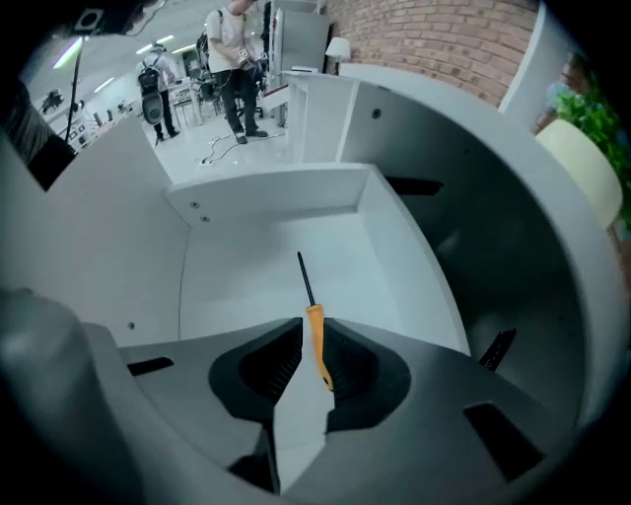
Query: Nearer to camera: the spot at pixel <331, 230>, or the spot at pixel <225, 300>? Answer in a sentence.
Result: For the spot at pixel <331, 230> versus the spot at pixel <225, 300>, closer to the camera is the spot at pixel <225, 300>.
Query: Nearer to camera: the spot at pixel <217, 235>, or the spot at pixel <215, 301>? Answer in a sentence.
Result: For the spot at pixel <217, 235> versus the spot at pixel <215, 301>, closer to the camera is the spot at pixel <215, 301>.
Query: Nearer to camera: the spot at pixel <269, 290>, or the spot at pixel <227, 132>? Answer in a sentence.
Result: For the spot at pixel <269, 290> versus the spot at pixel <227, 132>, closer to the camera is the spot at pixel <269, 290>.
